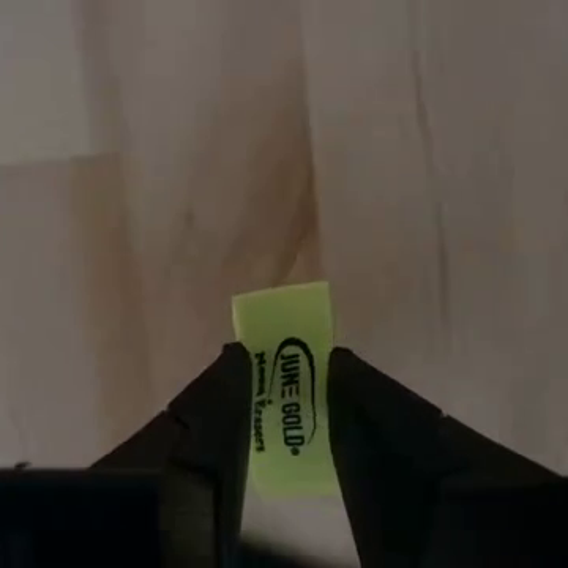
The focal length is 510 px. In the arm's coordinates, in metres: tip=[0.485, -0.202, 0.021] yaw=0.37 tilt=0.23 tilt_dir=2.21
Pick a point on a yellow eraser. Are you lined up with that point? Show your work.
Yellow eraser: at (286, 387)
Going straight down, the gripper lands at: (296, 377)
Gap right in the picture ≈ -0.003 m
Gap up in the picture ≈ -0.001 m
Picture right, in the arm's axes = (cos(yaw), sin(yaw)) = (cos(0.37), sin(0.37)) = (0.932, 0.362)
Picture up, in the arm's axes = (-sin(yaw), cos(yaw)) = (-0.362, 0.932)
Move = gap right · picture right + gap up · picture up = -0.003 · (0.932, 0.362) + (-0.001) · (-0.362, 0.932) = (-0.002, -0.002) m
Target = tip + move = (0.485, -0.202) + (-0.002, -0.002) = (0.483, -0.204) m
Distance to move = √((-0.002)² + (-0.002)²) = 0.003 m
Lined up (within 0.02 m)? 0.003 < 0.02, so yes
